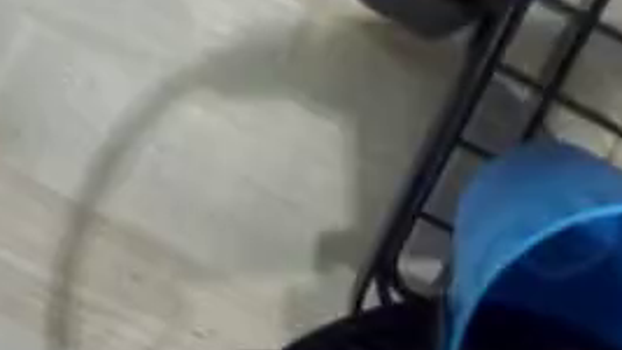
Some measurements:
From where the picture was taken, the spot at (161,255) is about 29.2cm away.
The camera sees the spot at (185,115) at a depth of 28.8cm.
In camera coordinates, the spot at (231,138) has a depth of 28.9cm.
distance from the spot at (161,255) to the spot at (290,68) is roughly 7.5cm
